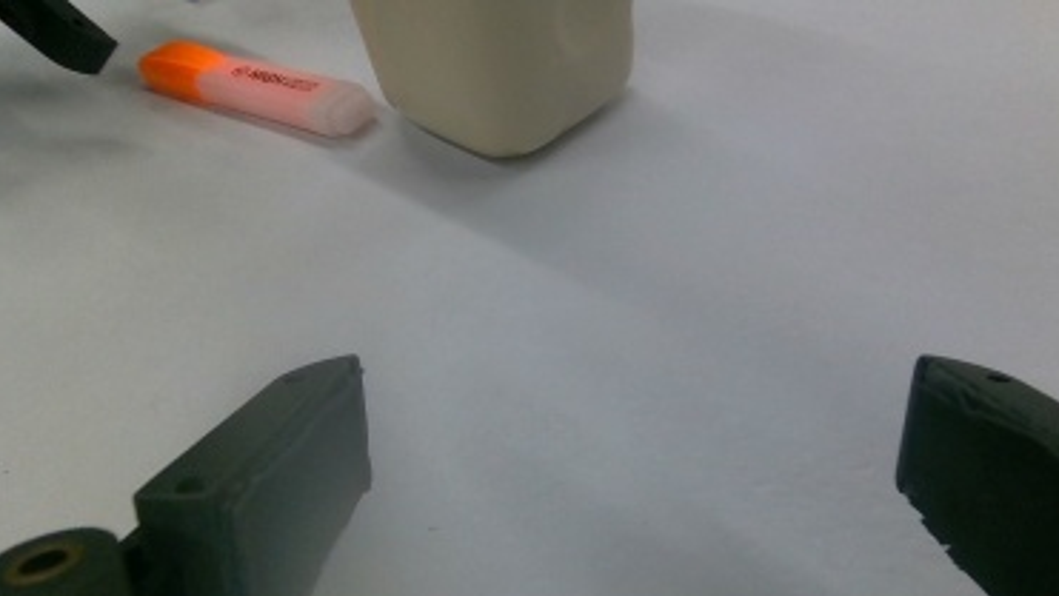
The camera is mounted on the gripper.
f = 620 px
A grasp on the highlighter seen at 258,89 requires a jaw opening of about 2.2 centimetres.
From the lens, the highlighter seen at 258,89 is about 24.7 centimetres away.
